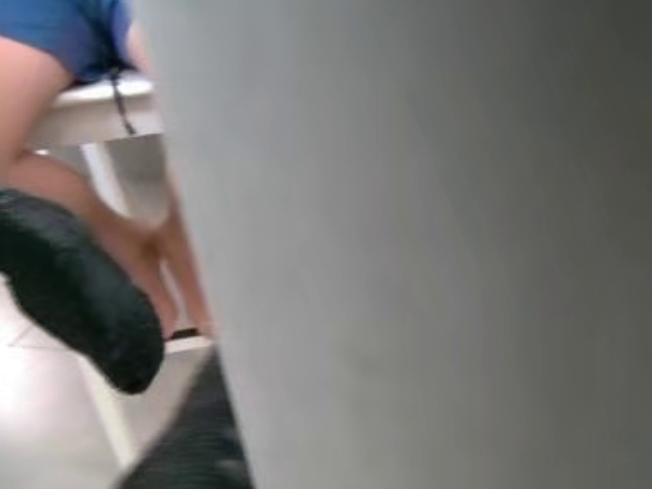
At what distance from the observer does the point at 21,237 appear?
0.559ft

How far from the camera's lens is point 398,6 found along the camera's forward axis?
1.84 inches

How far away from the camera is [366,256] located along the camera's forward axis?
0.174ft

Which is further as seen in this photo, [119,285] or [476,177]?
[119,285]

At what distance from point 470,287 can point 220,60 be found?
25 millimetres

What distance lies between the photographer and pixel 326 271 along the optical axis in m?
0.055

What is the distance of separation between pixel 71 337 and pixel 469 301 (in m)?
0.138

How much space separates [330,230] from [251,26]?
15 millimetres

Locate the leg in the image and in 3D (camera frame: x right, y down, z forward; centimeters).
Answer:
(543, 273), at (1.6, 0.2, 4.9)

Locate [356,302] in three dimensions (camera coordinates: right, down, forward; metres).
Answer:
(0.002, 0.005, 0.055)

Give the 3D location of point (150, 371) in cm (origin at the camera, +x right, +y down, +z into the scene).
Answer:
(-4.0, 2.9, 16.6)

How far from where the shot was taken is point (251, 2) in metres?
0.051

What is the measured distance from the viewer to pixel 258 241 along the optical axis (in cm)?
5.8

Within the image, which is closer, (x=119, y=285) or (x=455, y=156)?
(x=455, y=156)

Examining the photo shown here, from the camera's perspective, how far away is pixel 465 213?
4.9 centimetres

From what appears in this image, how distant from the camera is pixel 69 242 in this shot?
0.167 m

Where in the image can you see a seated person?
(28, 0)

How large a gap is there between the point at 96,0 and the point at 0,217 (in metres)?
0.773
